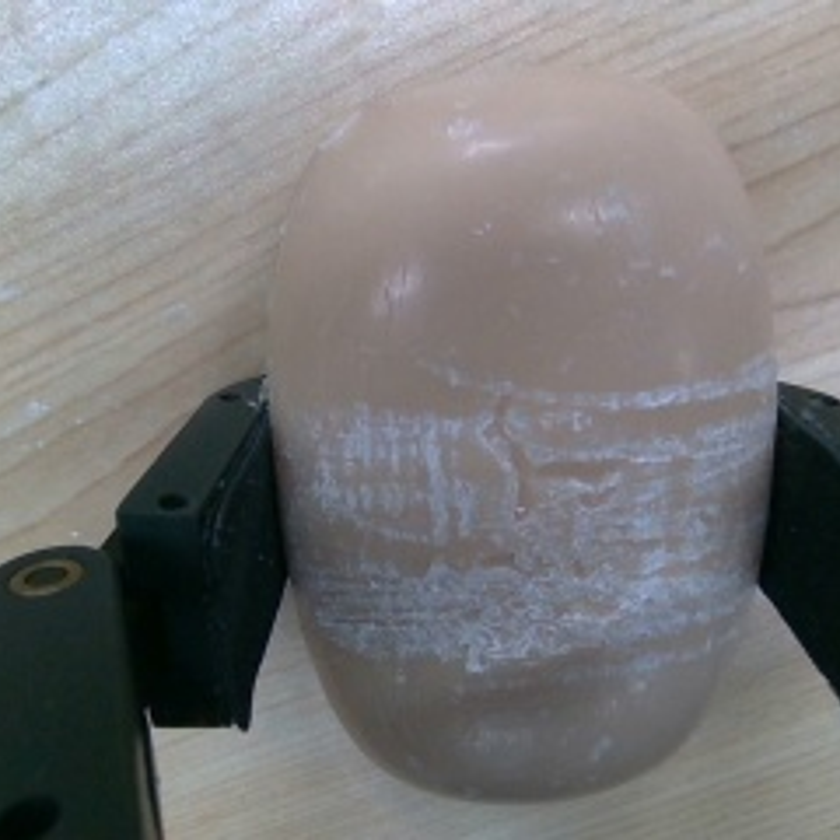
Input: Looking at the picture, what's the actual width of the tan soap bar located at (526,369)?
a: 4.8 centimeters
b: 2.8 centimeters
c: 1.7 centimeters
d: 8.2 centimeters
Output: a
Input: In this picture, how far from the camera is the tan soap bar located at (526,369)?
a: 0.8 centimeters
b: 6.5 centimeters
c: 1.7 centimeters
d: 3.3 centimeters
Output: b
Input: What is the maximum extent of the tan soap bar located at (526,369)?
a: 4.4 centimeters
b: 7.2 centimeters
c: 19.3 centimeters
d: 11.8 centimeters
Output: b
